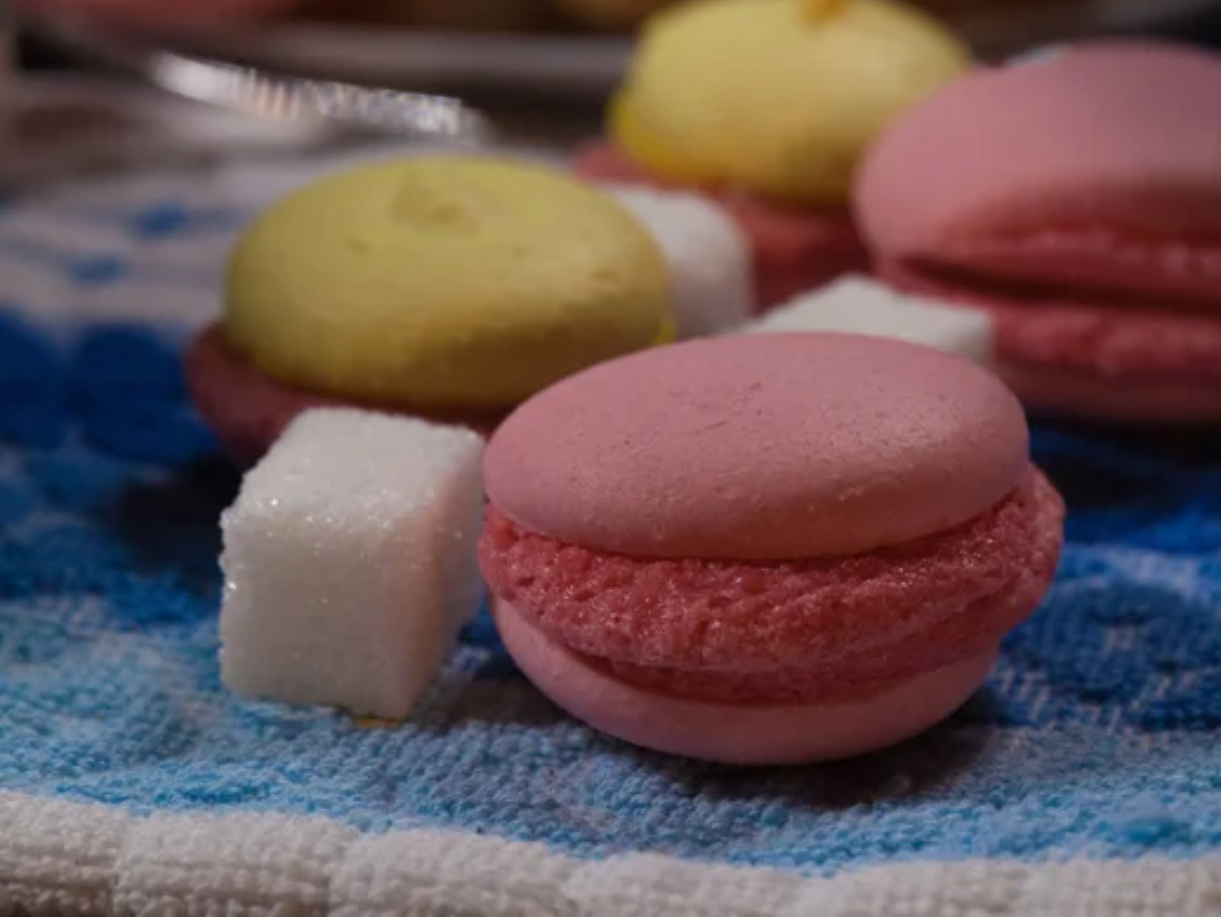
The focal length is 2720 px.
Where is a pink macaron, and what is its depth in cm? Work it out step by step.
Position in the image: (764, 543)
Edges: (482, 562), (1061, 519)
Apparent span = √((1061 − 482)² + (562 − 519)²) = 581 px
Physical span ≈ 4.0 cm
Distance from the camera = focal length × physical span ÷ apparent span = 2720 × 4.0 ÷ 581 = 18.7 cm
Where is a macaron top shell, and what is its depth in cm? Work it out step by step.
Position in the image: (760, 449)
Edges: (486, 467), (1024, 434)
Apparent span = √((1024 − 486)² + (467 − 434)²) = 539 px
Physical span ≈ 3.7 cm
Distance from the camera = focal length × physical span ÷ apparent span = 2720 × 3.7 ÷ 539 = 18.7 cm
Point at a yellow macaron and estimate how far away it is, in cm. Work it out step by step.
Position in the image: (444, 284)
Edges: (227, 293), (665, 274)
Apparent span = √((665 − 227)² + (293 − 274)²) = 438 px
Physical span ≈ 3.5 cm
Distance from the camera = focal length × physical span ÷ apparent span = 2720 × 3.5 ÷ 438 = 21.7 cm
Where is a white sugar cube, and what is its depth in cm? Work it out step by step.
Position in the image: (352, 562)
Edges: (291, 701), (413, 420)
Apparent span = √((413 − 291)² + (701 − 420)²) = 306 px
Physical span ≈ 2.2 cm
Distance from the camera = focal length × physical span ÷ apparent span = 2720 × 2.2 ÷ 306 = 19.6 cm
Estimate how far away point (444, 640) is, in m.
0.20
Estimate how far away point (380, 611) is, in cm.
19.2
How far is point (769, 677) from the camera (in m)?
0.18
